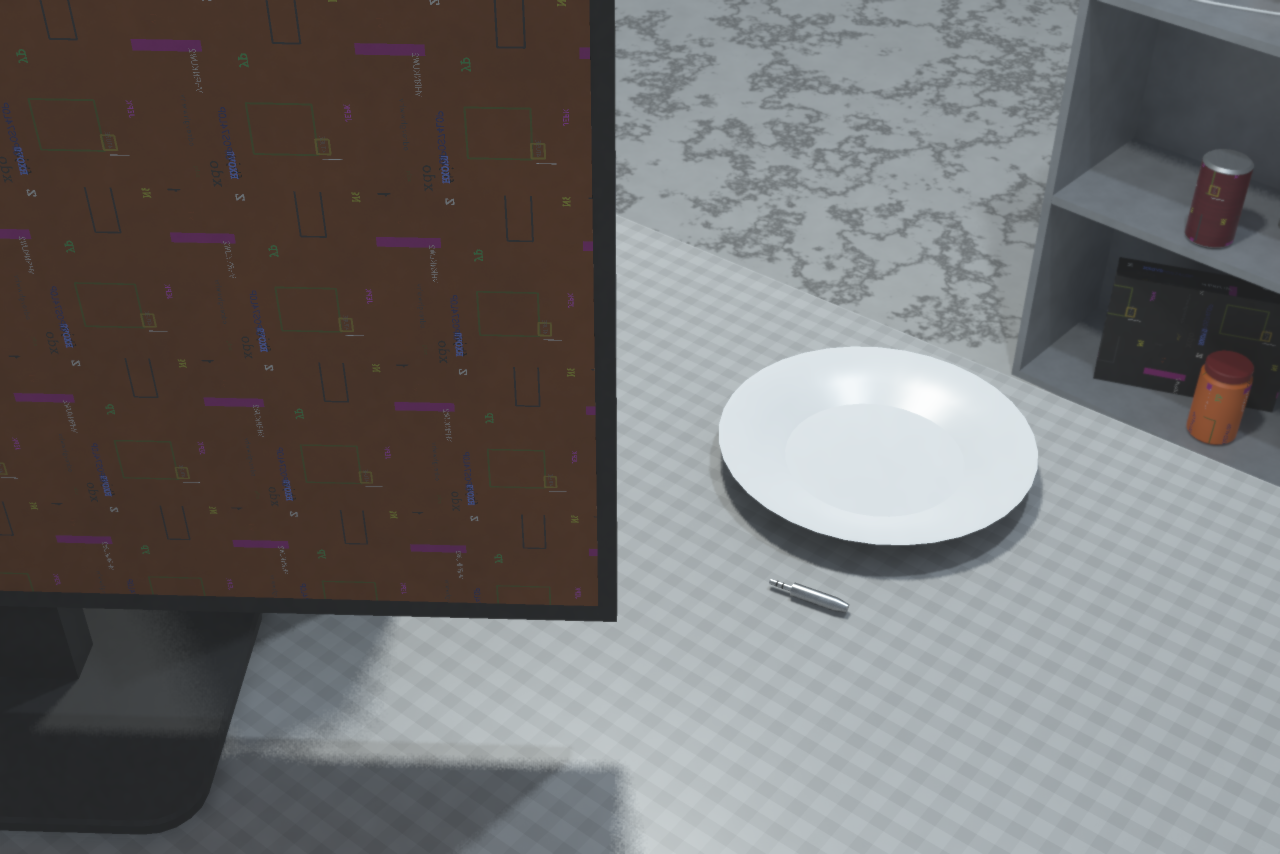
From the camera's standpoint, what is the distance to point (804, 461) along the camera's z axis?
3.228 feet

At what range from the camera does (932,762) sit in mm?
804

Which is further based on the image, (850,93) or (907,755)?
(850,93)

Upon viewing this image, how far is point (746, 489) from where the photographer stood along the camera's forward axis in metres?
0.939

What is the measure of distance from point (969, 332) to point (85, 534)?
2023mm

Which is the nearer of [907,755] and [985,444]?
[907,755]

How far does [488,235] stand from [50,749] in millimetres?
362

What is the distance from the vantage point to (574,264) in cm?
65.4

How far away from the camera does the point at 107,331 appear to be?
68.1 cm

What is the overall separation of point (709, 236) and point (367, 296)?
7.206ft

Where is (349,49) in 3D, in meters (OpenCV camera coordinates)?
(-0.108, -0.141, 0.598)

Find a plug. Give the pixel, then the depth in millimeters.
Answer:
[813,596], 887 millimeters

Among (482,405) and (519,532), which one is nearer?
(482,405)

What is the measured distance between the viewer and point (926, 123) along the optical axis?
3172 mm

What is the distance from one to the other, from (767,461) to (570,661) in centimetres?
19.5

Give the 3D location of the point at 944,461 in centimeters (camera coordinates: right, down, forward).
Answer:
(18.7, 2.1, 98.5)

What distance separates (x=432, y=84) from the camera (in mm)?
606

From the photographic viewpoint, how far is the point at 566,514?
737mm
